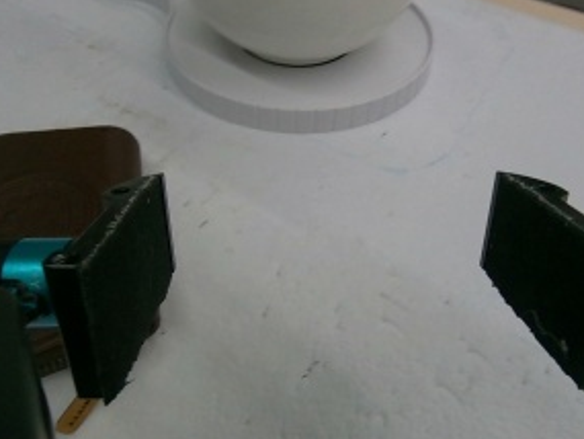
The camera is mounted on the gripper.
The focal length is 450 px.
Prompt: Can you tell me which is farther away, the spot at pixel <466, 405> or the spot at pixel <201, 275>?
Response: The spot at pixel <201, 275>.

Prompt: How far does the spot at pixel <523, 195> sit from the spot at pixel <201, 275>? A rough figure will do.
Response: Around 0.13m.

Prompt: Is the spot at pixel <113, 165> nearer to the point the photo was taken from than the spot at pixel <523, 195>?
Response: No.

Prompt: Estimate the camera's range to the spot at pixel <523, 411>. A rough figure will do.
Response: Around 0.15m.

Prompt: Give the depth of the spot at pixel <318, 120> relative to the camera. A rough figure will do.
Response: Around 0.23m.

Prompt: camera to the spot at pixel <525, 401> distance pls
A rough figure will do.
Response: Around 0.15m.

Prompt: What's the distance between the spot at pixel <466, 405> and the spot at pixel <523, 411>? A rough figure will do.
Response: Around 0.02m.

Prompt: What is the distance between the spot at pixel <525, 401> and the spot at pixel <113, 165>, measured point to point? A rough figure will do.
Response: Around 0.18m.

